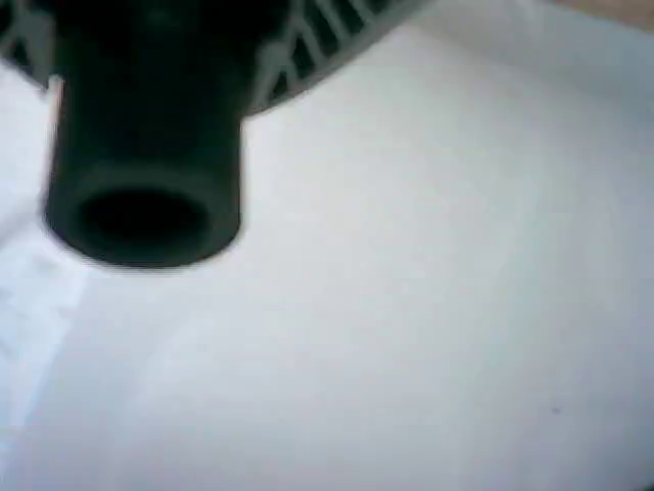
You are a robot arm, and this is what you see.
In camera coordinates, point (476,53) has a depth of 17.3 centimetres.
